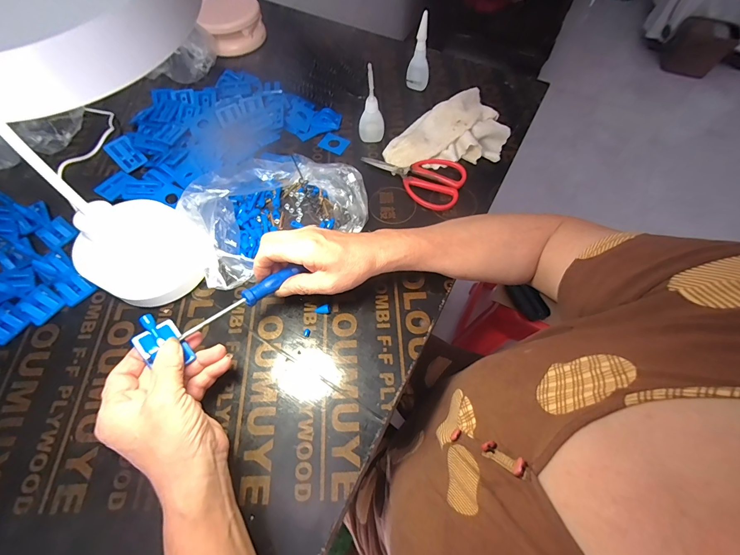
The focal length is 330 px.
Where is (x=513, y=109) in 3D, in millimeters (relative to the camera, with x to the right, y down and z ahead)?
(231, -269, 531)

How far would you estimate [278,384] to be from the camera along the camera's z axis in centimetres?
34.1

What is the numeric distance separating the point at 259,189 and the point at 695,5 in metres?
2.51

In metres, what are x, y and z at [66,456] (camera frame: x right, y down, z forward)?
(-0.287, 0.169, 0.312)

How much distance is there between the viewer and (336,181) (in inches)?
17.17

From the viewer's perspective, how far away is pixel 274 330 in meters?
0.37

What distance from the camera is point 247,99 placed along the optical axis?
0.52 m

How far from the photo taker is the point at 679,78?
1.84m

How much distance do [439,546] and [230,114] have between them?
1.897ft

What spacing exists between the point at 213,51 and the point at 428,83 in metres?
0.38

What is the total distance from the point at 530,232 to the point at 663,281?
14.0 centimetres

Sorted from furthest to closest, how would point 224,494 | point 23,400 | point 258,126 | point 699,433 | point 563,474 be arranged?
point 258,126 > point 23,400 > point 224,494 > point 563,474 > point 699,433

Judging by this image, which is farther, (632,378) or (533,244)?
(533,244)

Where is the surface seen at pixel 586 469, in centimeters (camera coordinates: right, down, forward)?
(11.8, 10.5, 18.1)

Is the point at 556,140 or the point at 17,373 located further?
the point at 556,140

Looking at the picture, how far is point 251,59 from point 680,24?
7.754 feet

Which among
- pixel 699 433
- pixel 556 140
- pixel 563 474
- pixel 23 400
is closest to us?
pixel 699 433

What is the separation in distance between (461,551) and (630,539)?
96mm

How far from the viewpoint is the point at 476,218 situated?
1.265 feet

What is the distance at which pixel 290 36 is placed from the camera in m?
0.63

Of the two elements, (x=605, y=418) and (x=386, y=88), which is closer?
(x=605, y=418)

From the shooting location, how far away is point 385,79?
0.57 metres

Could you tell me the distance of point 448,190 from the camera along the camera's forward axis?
1.479 ft
